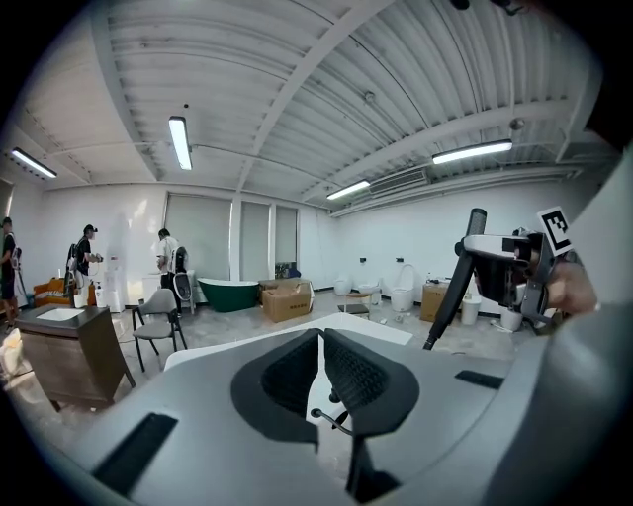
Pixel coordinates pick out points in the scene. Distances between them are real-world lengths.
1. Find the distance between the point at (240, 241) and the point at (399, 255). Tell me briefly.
Estimated: 4.1 m.
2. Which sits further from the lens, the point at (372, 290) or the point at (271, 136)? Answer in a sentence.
The point at (372, 290) is more distant.
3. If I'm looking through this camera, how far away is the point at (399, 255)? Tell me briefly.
3.6 m.
